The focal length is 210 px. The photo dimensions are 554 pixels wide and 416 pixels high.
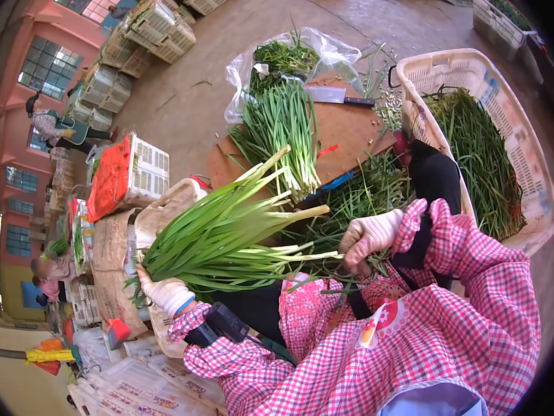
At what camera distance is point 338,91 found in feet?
2.00

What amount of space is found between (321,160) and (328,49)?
1.760ft

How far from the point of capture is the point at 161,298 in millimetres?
278

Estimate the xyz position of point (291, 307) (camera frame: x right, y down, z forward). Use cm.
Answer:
(3.6, 22.9, 45.5)

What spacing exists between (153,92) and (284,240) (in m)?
2.16

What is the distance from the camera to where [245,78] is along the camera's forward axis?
88.8cm

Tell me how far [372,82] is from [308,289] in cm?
99.6

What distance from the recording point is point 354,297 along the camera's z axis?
0.43 metres

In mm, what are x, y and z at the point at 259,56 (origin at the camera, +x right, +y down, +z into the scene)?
(-69, -740, 851)

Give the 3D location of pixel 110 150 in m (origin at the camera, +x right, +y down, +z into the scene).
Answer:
(-1.175, -0.408, 1.138)

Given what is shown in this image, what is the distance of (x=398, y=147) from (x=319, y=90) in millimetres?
393

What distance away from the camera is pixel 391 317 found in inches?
10.18

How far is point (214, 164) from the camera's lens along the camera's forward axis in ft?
2.54

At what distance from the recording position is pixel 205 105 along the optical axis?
1308 millimetres

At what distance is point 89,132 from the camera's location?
1.95 meters

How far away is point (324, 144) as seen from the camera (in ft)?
2.01

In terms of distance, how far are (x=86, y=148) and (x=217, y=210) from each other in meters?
2.76

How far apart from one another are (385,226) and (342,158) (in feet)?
1.07
